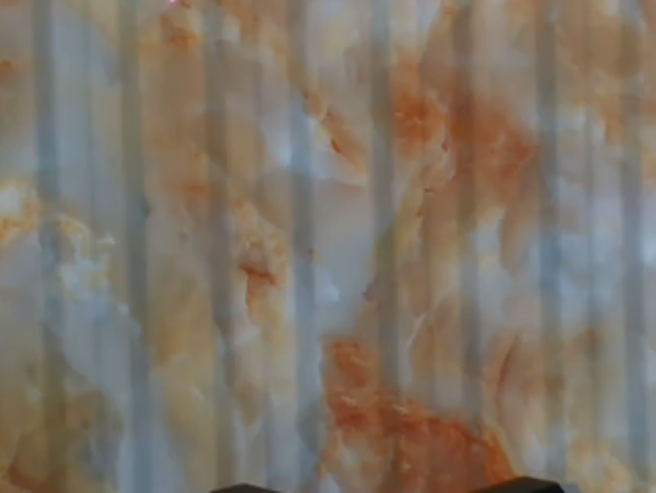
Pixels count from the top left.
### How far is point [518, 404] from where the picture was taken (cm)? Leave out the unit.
44.3

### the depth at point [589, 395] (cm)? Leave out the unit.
44.1

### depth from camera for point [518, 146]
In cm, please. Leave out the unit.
44.3

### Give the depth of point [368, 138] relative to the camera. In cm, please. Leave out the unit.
44.7

